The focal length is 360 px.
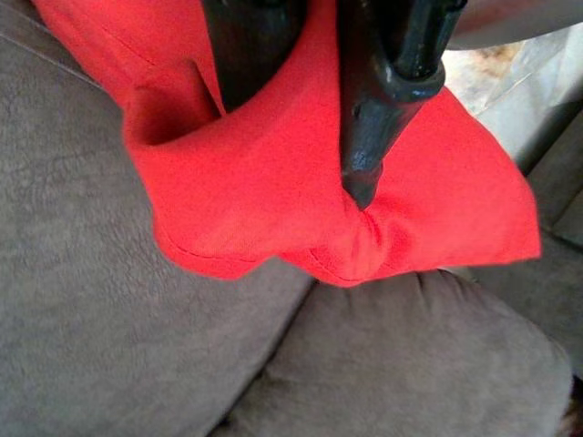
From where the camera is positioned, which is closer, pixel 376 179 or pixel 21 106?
pixel 376 179

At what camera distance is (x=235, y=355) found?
0.32 m

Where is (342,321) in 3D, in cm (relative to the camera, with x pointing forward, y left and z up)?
(28.1, -3.8, -8.2)

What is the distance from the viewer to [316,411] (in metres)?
0.28

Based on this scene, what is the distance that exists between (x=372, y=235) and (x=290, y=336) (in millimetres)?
212

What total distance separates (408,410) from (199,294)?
182 mm

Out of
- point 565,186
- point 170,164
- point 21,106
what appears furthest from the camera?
point 565,186

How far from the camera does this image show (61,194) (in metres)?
0.21

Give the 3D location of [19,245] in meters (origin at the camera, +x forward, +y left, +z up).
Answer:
(0.205, 0.158, -0.017)

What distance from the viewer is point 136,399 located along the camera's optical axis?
29.0 cm

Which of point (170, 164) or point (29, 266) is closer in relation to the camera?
point (170, 164)

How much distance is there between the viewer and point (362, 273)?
4.43 inches

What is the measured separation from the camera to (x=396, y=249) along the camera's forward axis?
0.427 feet

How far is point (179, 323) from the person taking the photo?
27.7 cm

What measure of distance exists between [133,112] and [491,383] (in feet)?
1.08

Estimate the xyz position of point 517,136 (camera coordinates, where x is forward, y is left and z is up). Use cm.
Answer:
(90.6, -56.9, 20.5)

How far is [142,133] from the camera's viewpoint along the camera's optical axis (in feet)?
0.21

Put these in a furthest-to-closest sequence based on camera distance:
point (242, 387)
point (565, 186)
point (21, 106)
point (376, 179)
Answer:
1. point (565, 186)
2. point (242, 387)
3. point (21, 106)
4. point (376, 179)

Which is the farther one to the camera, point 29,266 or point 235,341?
point 235,341

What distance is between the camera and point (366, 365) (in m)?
0.27

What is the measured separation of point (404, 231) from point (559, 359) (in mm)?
308

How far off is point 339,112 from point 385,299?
0.786ft
